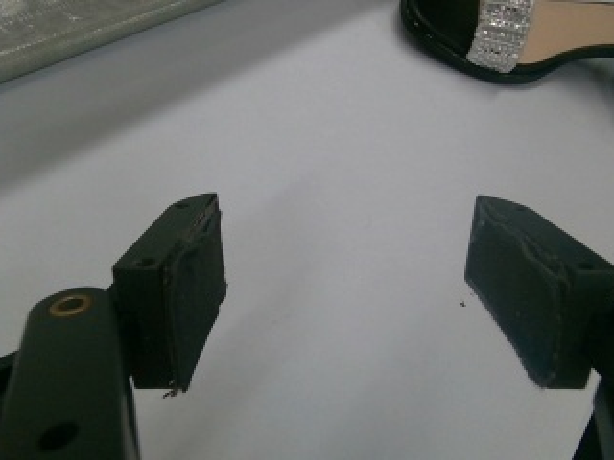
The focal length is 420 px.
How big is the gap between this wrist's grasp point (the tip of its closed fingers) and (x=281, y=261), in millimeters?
74

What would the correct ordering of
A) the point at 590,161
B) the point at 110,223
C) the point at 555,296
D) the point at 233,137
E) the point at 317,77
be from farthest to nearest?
the point at 590,161
the point at 317,77
the point at 233,137
the point at 110,223
the point at 555,296

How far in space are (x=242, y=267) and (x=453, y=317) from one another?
0.097 metres

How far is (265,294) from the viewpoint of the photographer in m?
0.169

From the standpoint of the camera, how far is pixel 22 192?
6.35 inches

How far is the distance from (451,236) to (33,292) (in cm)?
17.8

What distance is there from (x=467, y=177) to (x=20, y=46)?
0.729 feet

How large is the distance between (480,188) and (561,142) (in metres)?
0.084

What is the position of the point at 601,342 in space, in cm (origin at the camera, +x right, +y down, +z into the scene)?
(5.2, 2.0, 7.1)

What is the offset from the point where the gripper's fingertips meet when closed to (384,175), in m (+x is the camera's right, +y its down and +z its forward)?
(0.031, -0.023, 0.103)

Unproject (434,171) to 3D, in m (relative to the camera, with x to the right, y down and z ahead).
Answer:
(0.069, -0.031, 0.221)

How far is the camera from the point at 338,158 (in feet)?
0.682

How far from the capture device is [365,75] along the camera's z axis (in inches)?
9.38

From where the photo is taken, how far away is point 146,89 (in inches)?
7.71

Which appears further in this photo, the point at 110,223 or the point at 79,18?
the point at 79,18

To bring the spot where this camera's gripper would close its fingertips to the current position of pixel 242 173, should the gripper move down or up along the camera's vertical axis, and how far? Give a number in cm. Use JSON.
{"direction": "up", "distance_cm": 2.1}

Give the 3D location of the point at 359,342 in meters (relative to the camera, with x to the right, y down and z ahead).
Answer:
(0.022, 0.046, 0.170)

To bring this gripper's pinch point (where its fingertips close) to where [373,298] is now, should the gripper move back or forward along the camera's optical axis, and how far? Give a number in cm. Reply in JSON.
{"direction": "forward", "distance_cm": 7.3}

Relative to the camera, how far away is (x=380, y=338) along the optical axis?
174 millimetres

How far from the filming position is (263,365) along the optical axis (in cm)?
15.7

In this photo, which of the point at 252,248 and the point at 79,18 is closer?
the point at 252,248

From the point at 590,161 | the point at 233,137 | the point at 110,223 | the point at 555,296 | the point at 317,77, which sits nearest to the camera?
the point at 555,296

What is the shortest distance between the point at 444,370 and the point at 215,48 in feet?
0.628

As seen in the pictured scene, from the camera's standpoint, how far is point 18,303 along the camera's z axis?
0.145m

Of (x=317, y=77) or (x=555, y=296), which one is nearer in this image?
(x=555, y=296)

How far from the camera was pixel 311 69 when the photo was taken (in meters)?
0.229

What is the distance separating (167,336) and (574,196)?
0.252m
